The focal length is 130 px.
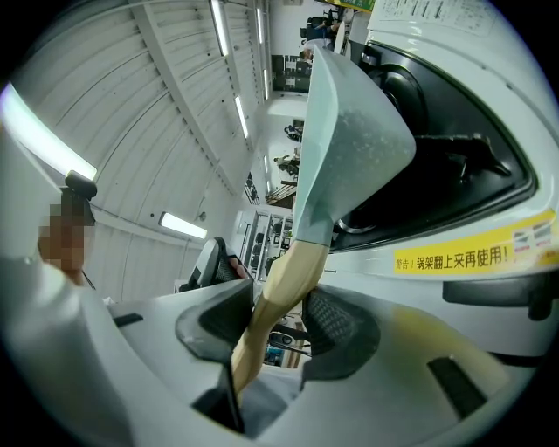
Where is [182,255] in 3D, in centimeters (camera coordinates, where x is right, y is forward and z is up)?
(-203.3, 234.7, -72.8)

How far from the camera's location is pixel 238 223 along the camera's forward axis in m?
4.187

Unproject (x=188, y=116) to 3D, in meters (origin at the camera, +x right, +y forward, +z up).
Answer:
(-1.544, 1.617, 1.761)

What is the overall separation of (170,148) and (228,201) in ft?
8.397

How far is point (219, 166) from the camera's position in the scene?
297.2 cm

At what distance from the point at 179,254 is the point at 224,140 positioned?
3.074 metres

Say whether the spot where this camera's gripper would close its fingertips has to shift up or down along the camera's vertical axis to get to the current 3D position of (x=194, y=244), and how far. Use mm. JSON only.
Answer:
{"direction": "down", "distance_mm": 457}

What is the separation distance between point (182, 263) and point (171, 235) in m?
0.791

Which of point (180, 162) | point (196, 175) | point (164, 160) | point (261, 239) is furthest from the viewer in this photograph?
point (261, 239)

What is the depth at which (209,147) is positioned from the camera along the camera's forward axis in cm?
237.1

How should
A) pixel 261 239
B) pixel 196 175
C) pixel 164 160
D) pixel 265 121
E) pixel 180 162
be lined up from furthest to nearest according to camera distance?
pixel 265 121 → pixel 261 239 → pixel 196 175 → pixel 180 162 → pixel 164 160

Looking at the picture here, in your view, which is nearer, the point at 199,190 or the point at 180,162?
the point at 180,162

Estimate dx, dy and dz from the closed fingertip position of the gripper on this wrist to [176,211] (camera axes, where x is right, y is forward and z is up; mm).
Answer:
(-1899, 1985, 217)

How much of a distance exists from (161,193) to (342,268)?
8.308ft

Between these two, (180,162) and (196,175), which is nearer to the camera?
(180,162)

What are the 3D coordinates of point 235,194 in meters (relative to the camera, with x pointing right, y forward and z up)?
(-1.501, 4.316, 0.895)

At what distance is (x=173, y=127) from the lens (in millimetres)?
1525

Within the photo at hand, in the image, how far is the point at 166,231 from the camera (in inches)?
70.70

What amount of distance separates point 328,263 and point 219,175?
3.688 metres

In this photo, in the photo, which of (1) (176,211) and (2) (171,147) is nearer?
(2) (171,147)

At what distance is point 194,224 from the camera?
216.4 cm

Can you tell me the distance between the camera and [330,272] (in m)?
0.370

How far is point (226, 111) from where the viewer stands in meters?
2.776

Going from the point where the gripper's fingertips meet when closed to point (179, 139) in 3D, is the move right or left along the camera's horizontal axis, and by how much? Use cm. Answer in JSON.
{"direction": "left", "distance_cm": 171.0}

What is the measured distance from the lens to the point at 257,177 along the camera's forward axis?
15.924 ft

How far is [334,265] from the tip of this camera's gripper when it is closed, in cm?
30.5

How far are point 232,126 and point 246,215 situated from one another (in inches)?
109.32
